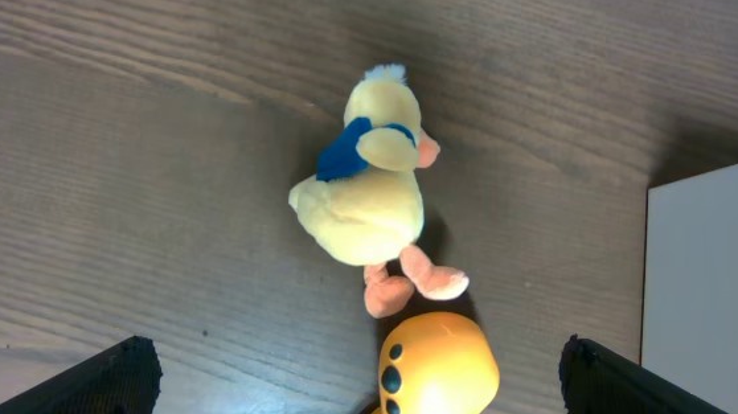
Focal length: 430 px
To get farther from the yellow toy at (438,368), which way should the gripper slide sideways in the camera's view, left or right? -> Left
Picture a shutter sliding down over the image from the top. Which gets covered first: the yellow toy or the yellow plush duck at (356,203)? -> The yellow plush duck
